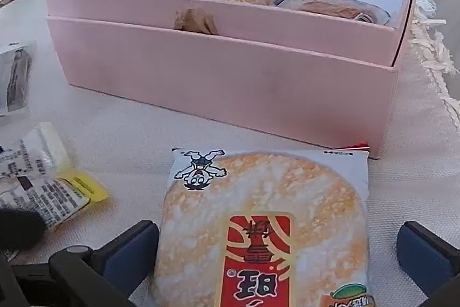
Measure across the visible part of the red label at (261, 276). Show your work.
True span: about 2.3 cm
Opposite edges: (222, 276), (291, 276)
Apparent span = 291 - 222 = 69 px
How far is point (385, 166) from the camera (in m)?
0.18
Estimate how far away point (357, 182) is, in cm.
15.7
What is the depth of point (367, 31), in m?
0.15
